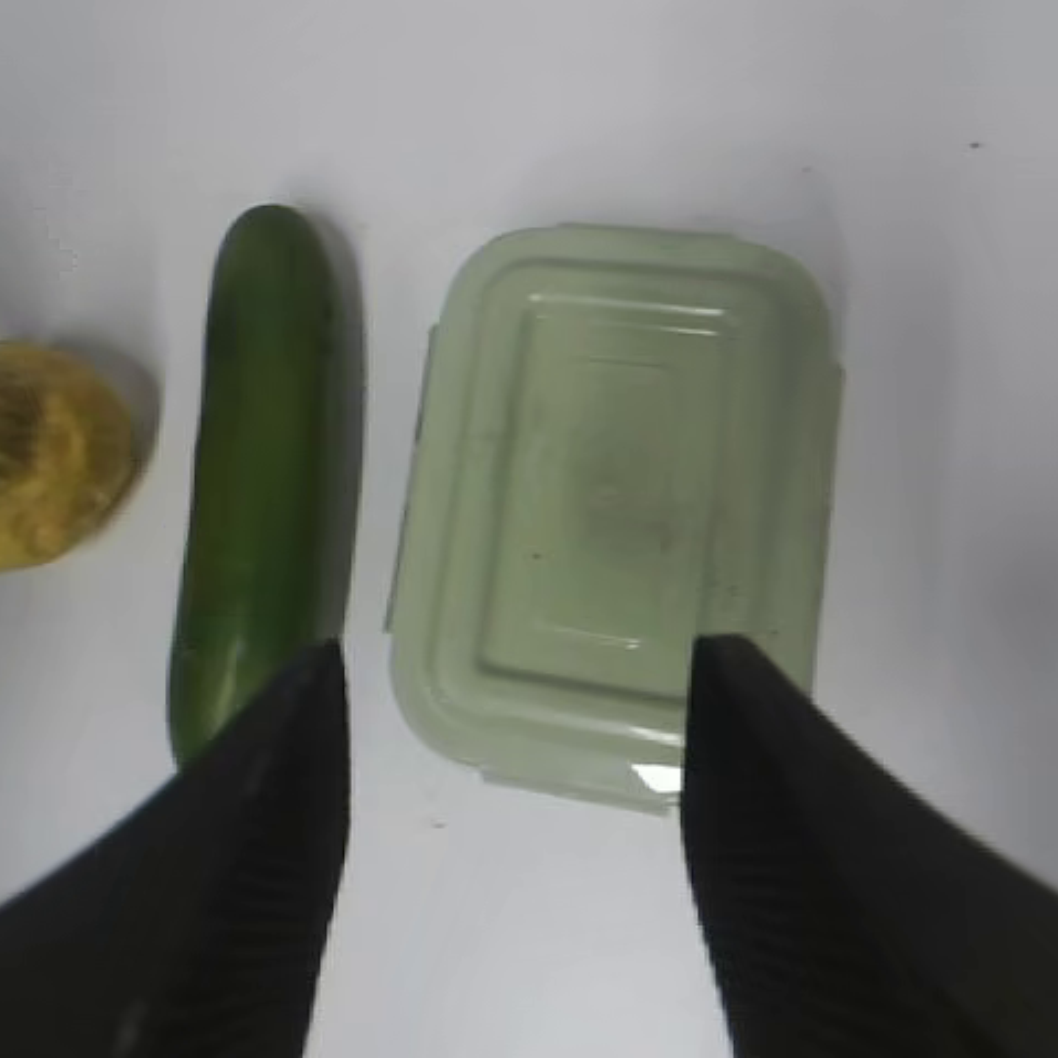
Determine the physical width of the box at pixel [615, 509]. 106mm.
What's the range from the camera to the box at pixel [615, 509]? 268mm.
